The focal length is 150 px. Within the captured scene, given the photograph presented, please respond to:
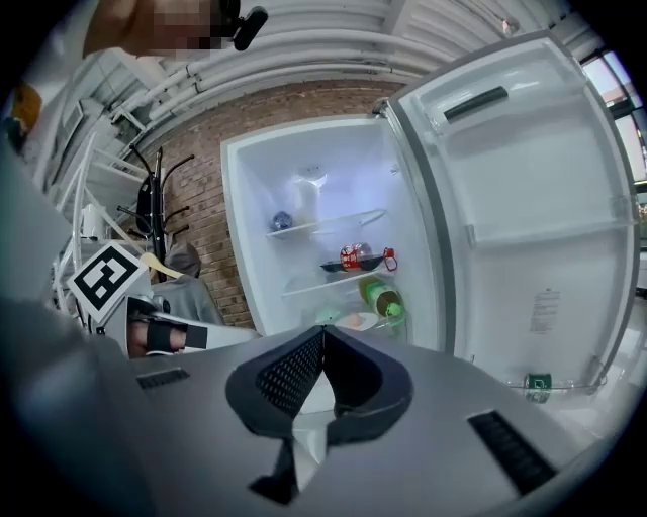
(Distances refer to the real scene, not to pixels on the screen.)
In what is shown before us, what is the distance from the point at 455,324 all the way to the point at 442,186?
0.312m

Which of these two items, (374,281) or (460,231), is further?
(374,281)

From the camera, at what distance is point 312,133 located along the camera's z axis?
32.7 cm

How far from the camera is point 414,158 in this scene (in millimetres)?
284

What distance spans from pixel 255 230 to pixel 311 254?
39.4 cm

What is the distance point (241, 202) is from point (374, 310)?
522 mm

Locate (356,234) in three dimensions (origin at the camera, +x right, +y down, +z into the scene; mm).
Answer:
(161, -113, 771)

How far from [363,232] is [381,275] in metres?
0.227

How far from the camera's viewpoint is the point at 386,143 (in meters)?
0.353

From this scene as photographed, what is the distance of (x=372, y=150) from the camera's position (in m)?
0.430

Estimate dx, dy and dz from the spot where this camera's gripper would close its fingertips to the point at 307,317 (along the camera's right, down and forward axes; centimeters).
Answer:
(-7.6, 24.2, 60.2)

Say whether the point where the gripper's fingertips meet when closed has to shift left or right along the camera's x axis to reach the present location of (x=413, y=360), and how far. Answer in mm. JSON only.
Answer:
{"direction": "right", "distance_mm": 51}

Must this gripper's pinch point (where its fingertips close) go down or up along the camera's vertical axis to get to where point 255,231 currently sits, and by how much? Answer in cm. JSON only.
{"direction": "up", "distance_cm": 11.9}

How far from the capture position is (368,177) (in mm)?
524

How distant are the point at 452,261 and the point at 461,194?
13.8cm

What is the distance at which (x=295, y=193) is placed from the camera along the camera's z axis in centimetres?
54.2

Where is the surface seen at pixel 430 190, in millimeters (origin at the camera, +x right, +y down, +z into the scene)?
(227, -144, 278)

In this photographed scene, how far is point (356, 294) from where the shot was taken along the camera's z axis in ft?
2.480

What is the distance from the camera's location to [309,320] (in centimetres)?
68.9

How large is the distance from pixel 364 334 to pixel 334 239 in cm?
68.3

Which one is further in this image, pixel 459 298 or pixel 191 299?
pixel 191 299

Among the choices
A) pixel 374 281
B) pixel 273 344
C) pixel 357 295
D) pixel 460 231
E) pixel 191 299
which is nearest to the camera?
pixel 273 344

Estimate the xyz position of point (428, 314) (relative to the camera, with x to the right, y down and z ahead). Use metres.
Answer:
(0.296, 0.166, 0.376)

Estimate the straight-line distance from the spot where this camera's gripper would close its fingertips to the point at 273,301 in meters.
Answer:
0.329

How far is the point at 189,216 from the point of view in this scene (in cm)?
78.6

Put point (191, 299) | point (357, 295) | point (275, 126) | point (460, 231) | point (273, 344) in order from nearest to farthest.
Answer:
point (273, 344) → point (460, 231) → point (275, 126) → point (191, 299) → point (357, 295)
